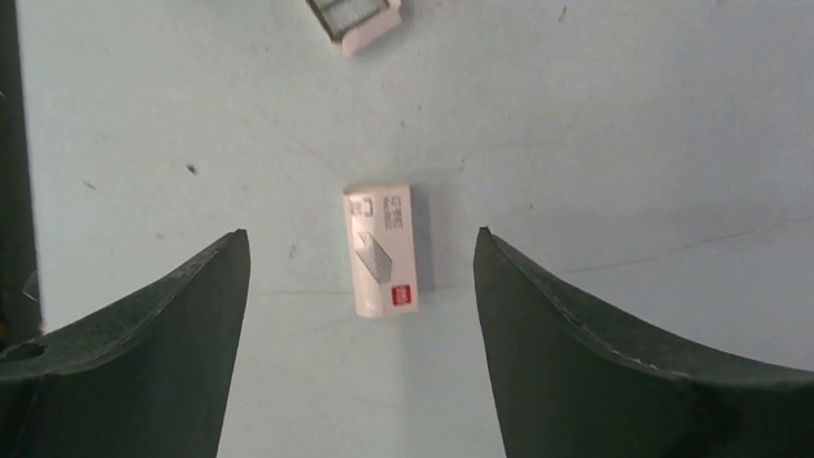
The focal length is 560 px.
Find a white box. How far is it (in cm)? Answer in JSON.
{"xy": [374, 204], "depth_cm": 23.3}
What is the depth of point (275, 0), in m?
0.25
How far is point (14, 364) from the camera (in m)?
0.07
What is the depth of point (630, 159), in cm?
26.0
